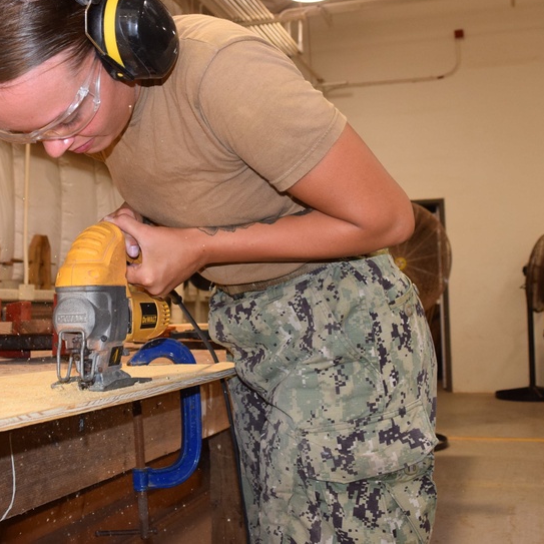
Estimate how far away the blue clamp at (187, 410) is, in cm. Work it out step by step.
Endpoints: (163, 338), (168, 488)
Actual size ≈ 34.5 cm
Size in pixels = √((168 - 163)² + (488 - 338)²) = 150 px
Focal length ≈ 690 px
Distance = focal length × actual size / size in pixels = 690 × 34.5 / 150 = 158.7 cm
